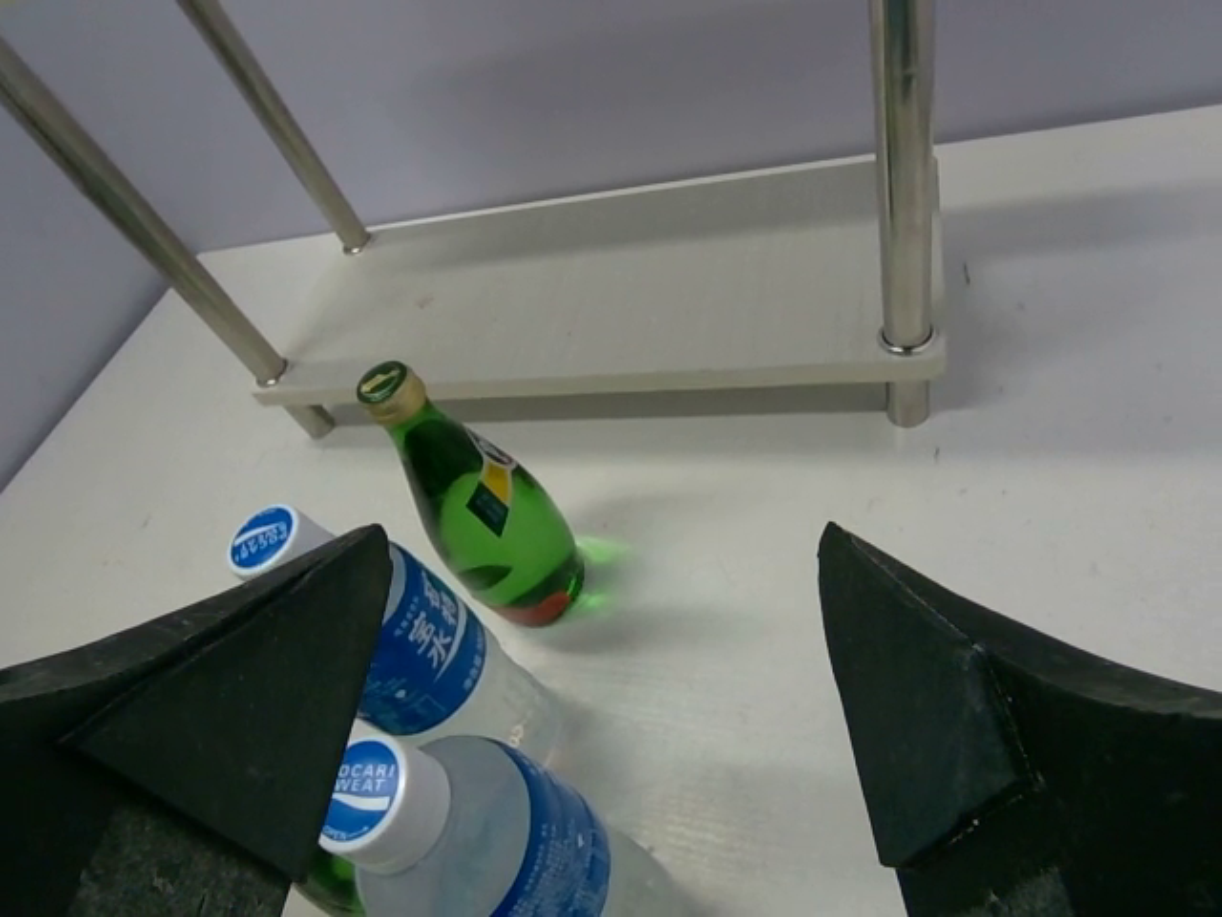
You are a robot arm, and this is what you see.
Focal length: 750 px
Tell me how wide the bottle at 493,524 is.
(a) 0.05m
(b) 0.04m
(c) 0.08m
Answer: a
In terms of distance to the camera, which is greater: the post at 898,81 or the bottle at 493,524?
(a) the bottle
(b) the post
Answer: a
